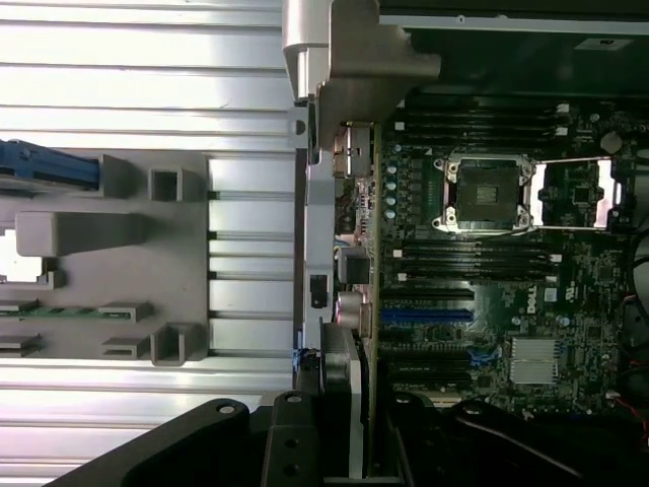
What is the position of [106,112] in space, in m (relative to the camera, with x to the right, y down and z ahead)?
(-0.211, -0.133, 0.386)

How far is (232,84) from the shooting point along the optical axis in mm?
383

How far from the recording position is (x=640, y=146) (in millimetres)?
374

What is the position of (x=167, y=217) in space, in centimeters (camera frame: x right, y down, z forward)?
(-15.1, -3.0, 38.7)

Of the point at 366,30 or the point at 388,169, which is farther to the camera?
the point at 388,169

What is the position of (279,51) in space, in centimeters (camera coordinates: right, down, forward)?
(-4.2, -18.9, 38.1)

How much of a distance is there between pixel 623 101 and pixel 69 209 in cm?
53.5

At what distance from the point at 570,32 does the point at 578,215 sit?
0.671 feet

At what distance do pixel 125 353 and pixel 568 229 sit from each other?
1.429 ft

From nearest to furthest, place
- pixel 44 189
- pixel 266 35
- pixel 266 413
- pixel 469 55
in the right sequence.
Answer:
pixel 266 413 < pixel 469 55 < pixel 44 189 < pixel 266 35

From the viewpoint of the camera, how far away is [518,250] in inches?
14.80

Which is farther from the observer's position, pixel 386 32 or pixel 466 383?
pixel 466 383

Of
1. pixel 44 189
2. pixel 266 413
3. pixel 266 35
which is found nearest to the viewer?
pixel 266 413

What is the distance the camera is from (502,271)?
0.377 meters

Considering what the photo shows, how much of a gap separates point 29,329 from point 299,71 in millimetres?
369

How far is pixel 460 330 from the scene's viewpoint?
0.383m

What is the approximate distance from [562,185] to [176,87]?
1.244 ft

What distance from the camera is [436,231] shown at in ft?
1.232

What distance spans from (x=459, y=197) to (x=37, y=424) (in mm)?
482

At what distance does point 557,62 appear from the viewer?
282 millimetres

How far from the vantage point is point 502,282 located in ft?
1.236

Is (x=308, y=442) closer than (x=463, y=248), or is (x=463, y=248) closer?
(x=308, y=442)

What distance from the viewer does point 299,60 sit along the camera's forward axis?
23.0cm
